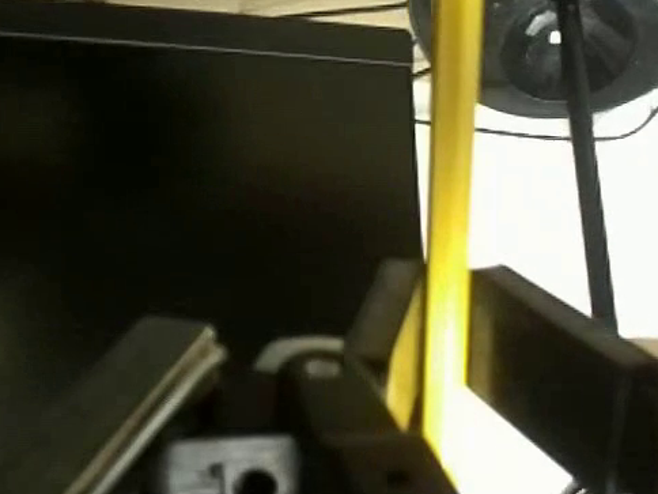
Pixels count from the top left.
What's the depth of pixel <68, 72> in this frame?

Approx. 0.403 meters

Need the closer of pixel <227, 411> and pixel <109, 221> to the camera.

Pixel <227, 411>

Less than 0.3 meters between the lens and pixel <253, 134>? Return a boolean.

False

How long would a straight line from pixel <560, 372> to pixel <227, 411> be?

Approx. 0.048 meters

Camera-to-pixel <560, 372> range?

Approx. 0.138 meters

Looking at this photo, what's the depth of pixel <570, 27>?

Approx. 0.478 meters

